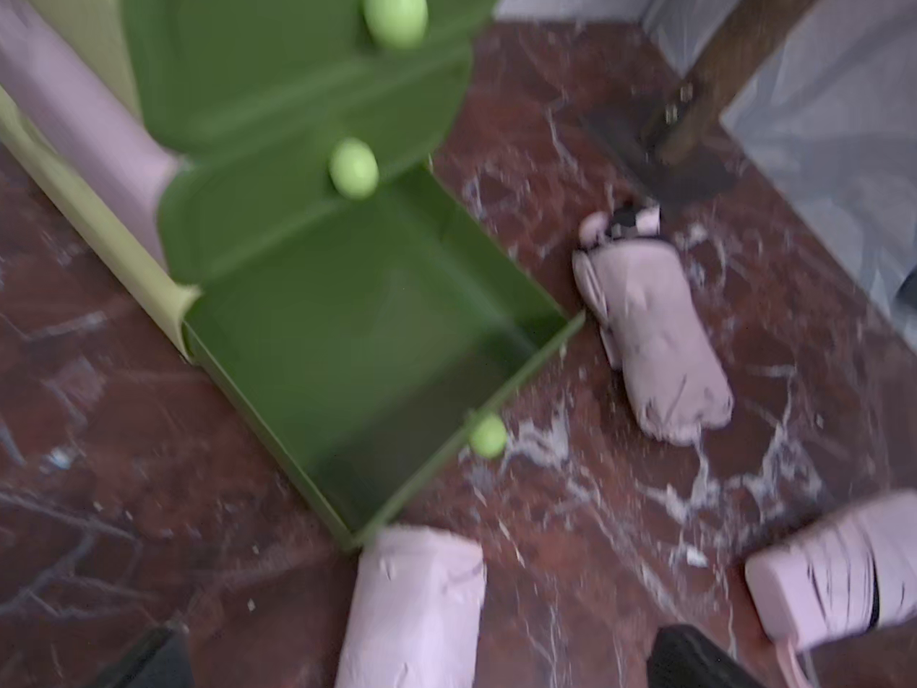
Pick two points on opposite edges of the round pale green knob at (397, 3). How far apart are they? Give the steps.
True span ~ 2.3 cm
Opposite edges: (363, 3), (426, 3)
Span in pixels = 426 - 363 = 63 px
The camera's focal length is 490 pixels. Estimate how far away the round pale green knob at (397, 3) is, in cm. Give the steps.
Depth = focal length * true span / span in pixels = 490 * 2.3 / 63 = 17.9 cm
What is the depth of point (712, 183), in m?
0.538
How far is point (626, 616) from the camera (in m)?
0.298
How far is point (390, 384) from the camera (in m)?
0.315
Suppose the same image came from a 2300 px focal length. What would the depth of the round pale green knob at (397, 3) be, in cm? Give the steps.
Depth = focal length * true span / span in pixels = 2300 * 2.3 / 63 = 84.0 cm
